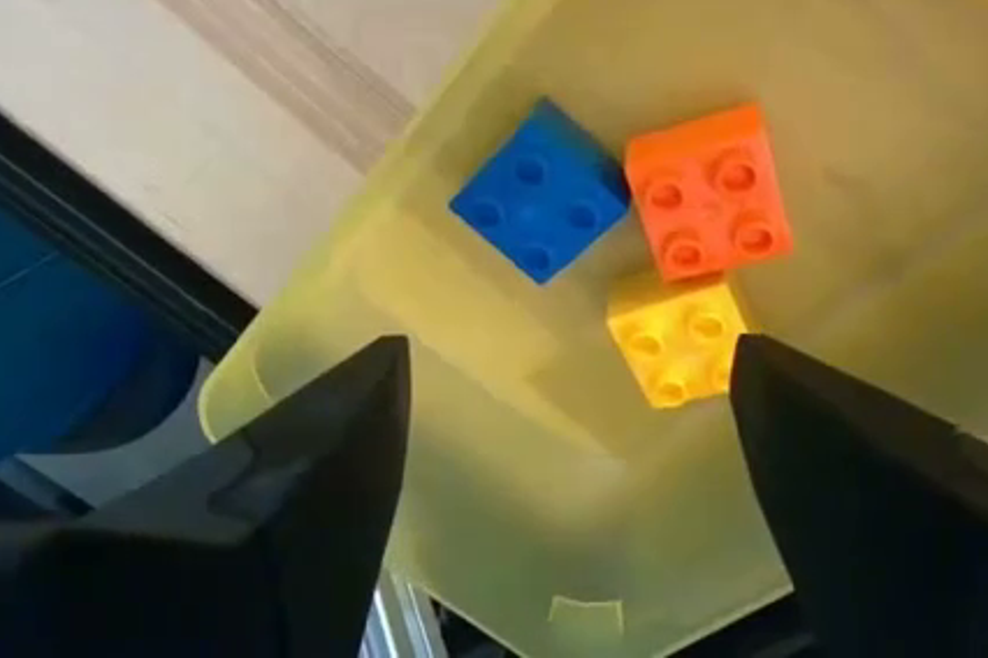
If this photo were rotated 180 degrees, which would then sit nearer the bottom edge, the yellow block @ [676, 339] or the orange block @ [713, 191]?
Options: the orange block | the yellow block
the orange block

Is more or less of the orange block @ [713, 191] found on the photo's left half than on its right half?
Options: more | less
less

